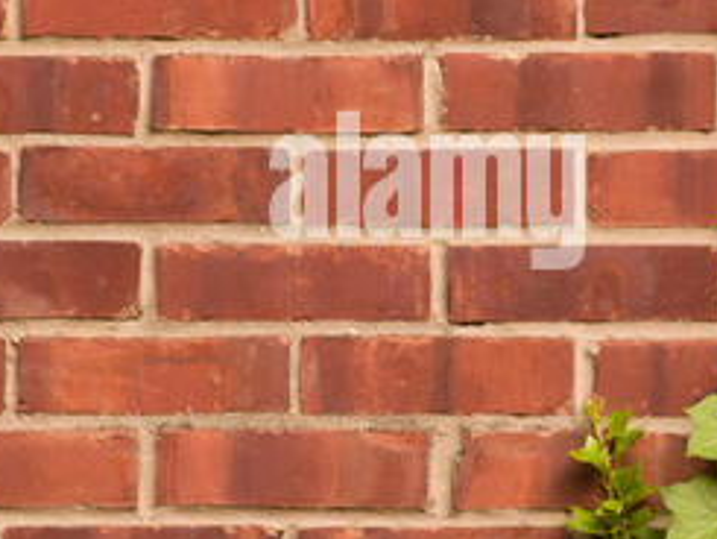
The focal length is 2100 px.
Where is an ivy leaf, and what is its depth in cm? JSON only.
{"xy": [706, 522], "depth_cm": 153.5}
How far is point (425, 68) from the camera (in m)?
1.558
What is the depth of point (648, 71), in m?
1.558
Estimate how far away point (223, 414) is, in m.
1.562
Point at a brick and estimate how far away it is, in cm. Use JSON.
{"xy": [580, 92], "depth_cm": 155.7}
